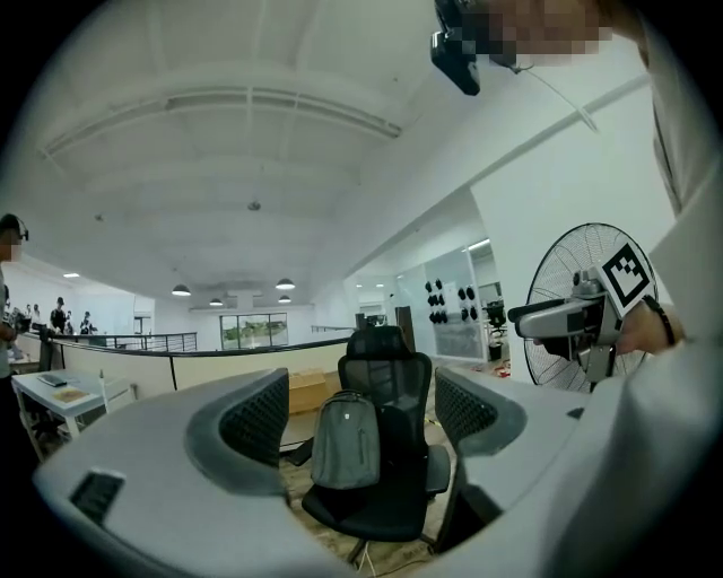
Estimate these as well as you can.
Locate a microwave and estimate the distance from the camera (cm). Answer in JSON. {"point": null, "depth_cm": null}
Work out how far the backpack is from the camera's viewpoint. Measure in cm. Answer in JSON. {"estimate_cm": 62}
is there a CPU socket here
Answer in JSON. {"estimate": false}
